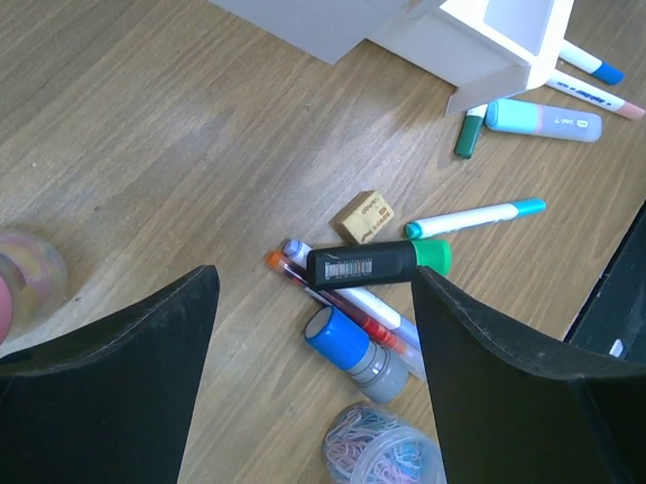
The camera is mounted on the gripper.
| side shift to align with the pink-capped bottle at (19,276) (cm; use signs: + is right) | -10.6 |
